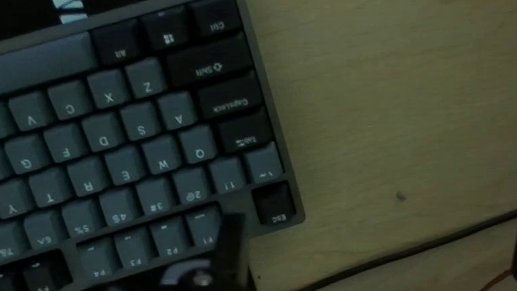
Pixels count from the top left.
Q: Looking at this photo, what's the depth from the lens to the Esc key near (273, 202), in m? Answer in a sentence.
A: In camera coordinates, the Esc key near (273, 202) has a depth of 0.264m.
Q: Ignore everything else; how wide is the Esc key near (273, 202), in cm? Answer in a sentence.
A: From the image, the width of the Esc key near (273, 202) is estimated at 2.0cm.
